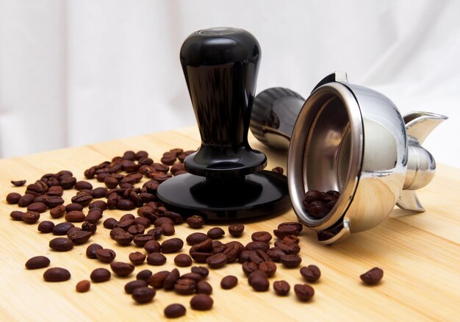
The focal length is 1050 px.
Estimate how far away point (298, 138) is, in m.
0.49
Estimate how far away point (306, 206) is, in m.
0.47
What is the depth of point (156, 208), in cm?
49.5
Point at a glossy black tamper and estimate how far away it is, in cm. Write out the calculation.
Location: (224, 132)
Edge pixels: (218, 28), (227, 217)
Apparent span = sqrt((227 - 218)^2 + (217 - 28)^2) = 189 px
Actual span: about 8.8 cm
Distance from the camera = focal length * actual span / apparent span = 1050 * 8.8 / 189 = 48.9 cm
